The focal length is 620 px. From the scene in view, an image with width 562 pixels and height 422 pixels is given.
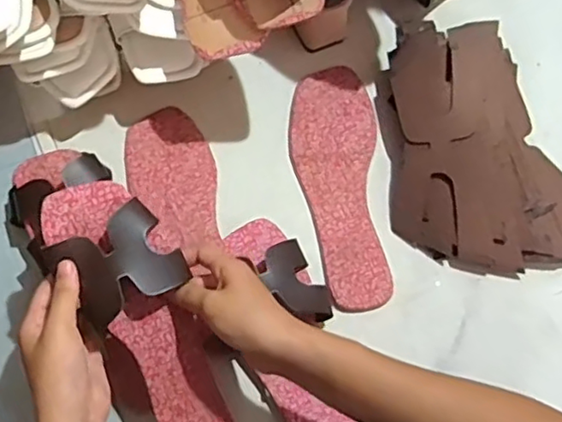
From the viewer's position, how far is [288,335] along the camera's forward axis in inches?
16.87

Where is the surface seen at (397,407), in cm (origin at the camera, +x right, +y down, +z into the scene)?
(7.7, 13.1, 41.7)

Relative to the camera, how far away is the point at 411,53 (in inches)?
24.34

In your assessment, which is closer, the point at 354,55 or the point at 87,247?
the point at 87,247

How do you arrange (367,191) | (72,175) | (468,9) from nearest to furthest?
(72,175) < (367,191) < (468,9)

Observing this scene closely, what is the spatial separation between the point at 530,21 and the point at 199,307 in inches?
18.70

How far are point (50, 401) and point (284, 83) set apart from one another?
0.384 metres

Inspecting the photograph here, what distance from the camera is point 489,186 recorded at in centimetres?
57.8

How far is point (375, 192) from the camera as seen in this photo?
60.8cm

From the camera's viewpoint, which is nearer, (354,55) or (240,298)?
(240,298)

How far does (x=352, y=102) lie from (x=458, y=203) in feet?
0.478

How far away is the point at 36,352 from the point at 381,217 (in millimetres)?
335

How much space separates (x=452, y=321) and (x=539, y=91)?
9.89 inches

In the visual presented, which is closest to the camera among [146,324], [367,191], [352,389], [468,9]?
[352,389]

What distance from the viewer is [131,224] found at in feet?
1.499

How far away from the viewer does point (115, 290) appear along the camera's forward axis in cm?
44.3

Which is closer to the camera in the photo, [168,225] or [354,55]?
[168,225]

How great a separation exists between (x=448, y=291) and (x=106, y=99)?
1.229 ft

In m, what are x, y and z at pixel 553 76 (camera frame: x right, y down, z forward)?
(0.277, -0.137, 0.657)

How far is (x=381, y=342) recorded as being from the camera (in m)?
0.570

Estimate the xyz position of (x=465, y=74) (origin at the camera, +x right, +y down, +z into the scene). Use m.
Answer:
(0.174, -0.129, 0.605)

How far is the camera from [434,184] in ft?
1.931

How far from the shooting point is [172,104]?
61.7cm
